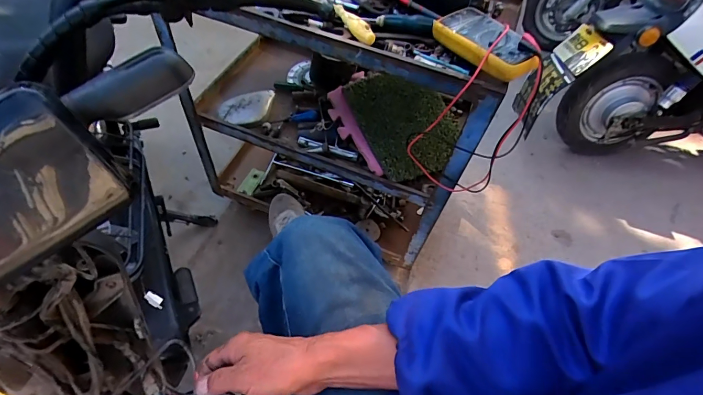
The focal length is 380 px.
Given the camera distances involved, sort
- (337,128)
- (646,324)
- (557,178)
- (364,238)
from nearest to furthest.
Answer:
(646,324) → (364,238) → (337,128) → (557,178)

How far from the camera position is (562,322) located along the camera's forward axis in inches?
12.44

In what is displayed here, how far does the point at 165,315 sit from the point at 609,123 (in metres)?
1.452

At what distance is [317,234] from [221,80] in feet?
2.094

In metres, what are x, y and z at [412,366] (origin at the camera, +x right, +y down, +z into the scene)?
(0.053, 0.150, 0.334)

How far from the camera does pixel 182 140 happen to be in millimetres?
1249

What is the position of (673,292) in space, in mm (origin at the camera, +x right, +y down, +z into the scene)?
(237, 70, 279)

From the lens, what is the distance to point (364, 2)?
68.3 cm

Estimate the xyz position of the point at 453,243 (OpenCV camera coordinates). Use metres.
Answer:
(0.325, 0.145, 1.199)

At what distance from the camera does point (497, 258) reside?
117.0 cm

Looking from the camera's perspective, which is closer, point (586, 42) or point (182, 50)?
point (586, 42)

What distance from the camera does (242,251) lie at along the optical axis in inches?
45.02

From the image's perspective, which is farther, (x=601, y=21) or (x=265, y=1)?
(x=601, y=21)

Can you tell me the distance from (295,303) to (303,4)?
32.0 cm

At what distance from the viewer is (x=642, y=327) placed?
0.276 m

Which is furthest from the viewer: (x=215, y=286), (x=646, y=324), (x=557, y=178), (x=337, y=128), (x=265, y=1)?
(x=557, y=178)

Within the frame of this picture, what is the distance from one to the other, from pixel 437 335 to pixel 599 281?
0.147m

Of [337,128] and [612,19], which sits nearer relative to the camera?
[337,128]

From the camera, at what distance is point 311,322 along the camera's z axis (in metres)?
0.432

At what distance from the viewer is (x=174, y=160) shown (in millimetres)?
1226

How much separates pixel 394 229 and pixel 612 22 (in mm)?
926

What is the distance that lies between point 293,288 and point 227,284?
0.680 m

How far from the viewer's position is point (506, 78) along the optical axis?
568 millimetres
